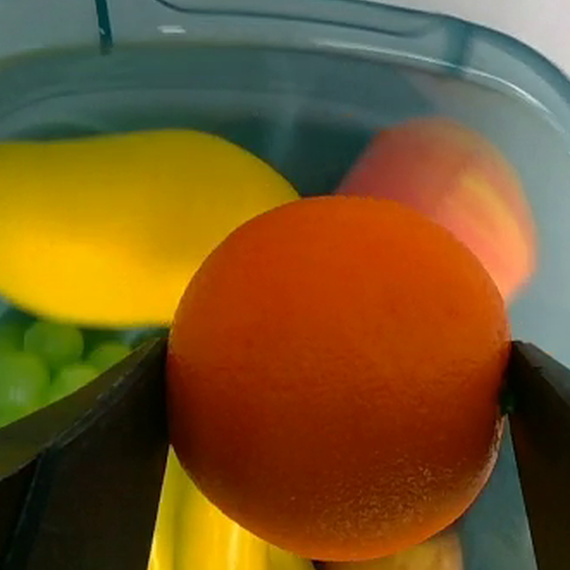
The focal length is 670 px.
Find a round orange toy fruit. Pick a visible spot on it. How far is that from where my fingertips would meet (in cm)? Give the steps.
Where the fingertips would meet: pixel (347, 362), depth ≈ 14.9 cm
Round orange toy fruit: pixel (340, 341), depth ≈ 12.0 cm
Ahead = object depth − fingertip depth = 12.0 − 14.9 = -2.9 cm
Right of the fingertips ≈ -0.1 cm
Down from the fingertips ≈ -0.7 cm
Straight-line distance = √(ahead² + right² + down²) = √((-2.9)² + (-0.1)² + (-0.7)²) = 3.0 cm
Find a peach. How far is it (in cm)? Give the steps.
Location: (427, 164)
Opposite edges: (372, 140), (536, 244)
Size in the image = √((536 − 372)² + (244 − 140)²) = 194 px
Physical size ≈ 7.0 cm
Distance = focal length × physical size ÷ size in the image = 670 × 7.0 ÷ 194 = 24.2 cm
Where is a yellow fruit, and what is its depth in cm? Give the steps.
Location: (90, 233)
Opposite edges: (113, 137), (127, 326)
Size in the image = √((127 − 113)² + (326 − 137)²) = 190 px
Physical size ≈ 6.1 cm
Distance = focal length × physical size ÷ size in the image = 670 × 6.1 ÷ 190 = 21.5 cm
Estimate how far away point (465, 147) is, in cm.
23.1
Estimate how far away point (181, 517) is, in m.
0.232
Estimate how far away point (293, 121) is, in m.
0.265
